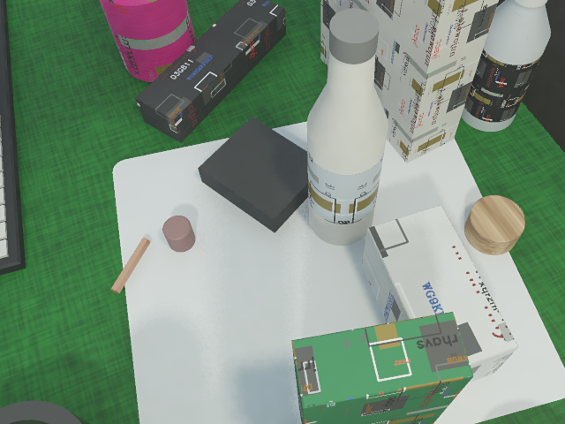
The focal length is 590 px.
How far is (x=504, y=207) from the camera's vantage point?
52.0 cm

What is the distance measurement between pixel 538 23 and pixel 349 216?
0.748ft

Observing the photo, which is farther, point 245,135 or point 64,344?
point 245,135

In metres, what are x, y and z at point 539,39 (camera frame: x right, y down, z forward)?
(0.221, -0.148, 0.498)

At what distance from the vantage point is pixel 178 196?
575 mm

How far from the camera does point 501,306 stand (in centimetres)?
50.2

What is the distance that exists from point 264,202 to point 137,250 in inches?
4.78

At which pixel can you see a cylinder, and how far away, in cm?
(179,233), 52.3 cm

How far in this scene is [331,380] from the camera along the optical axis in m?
0.305

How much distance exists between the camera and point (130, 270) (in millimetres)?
530

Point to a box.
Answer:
[259, 173]

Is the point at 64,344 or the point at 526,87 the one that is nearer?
the point at 64,344

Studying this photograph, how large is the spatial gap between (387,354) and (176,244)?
0.269 metres

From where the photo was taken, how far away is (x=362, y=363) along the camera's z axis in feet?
1.011

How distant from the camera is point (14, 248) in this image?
1.768 ft

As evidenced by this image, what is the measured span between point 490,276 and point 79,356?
1.175 feet

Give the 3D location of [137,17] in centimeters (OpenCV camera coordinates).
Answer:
(-13.7, -18.4, 56.7)

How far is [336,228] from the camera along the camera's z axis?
0.512 m
